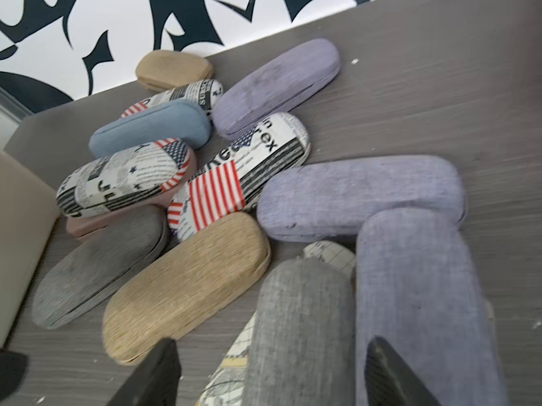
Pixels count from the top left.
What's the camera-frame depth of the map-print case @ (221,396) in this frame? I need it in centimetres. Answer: The distance from the camera to the map-print case @ (221,396) is 20.5 cm.
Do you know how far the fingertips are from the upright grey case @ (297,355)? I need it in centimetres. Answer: The Euclidean distance from the gripper fingertips to the upright grey case @ (297,355) is 8.3 cm.
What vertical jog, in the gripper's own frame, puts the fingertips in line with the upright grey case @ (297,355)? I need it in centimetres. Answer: For the arm to point straight at the upright grey case @ (297,355), its up/down shift in the gripper's frame is 6.8 cm down.
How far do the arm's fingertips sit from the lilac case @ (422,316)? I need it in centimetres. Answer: The separation between the fingertips and the lilac case @ (422,316) measures 9.5 cm.
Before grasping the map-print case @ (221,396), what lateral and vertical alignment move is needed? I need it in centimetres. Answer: Before approaching the map-print case @ (221,396), the arm must first move 3.5 cm left and 12.4 cm down.
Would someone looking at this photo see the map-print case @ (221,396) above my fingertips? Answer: No.
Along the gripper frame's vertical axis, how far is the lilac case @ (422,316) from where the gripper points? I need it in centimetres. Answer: The up/down offset of the lilac case @ (422,316) from the tool axis, in the gripper's frame, is 4.3 cm down.
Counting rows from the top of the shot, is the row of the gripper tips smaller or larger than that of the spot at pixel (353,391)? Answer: The row number is smaller for the gripper tips.
